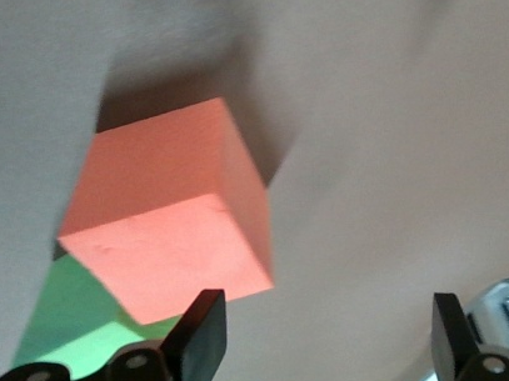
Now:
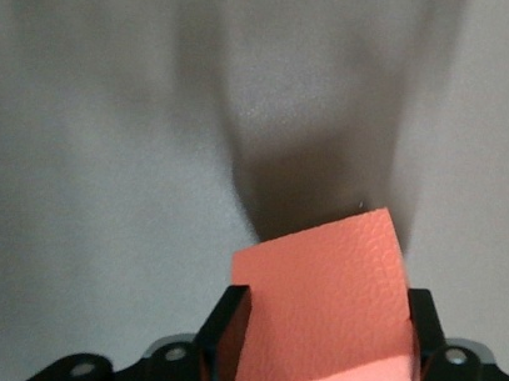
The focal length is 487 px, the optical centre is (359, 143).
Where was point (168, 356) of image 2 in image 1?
on the gripper
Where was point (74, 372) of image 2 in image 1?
on the gripper
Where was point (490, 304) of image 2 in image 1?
[294, 254]
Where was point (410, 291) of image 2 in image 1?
on the gripper
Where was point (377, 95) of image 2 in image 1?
[235, 54]
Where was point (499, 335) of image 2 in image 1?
[296, 281]
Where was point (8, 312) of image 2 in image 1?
out of view
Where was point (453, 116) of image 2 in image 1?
[297, 91]
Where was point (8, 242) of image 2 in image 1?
out of view
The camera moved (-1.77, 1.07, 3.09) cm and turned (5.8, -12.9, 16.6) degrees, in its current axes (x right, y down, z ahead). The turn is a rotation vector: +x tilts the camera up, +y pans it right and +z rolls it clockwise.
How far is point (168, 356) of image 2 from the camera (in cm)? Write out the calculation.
Same point in image 1: it moves with the camera, so can't triangulate
Depth by eye: about 11.3 cm
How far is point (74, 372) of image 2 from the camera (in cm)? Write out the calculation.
Same point in image 1: it moves with the camera, so can't triangulate
Depth by eye: about 10.3 cm
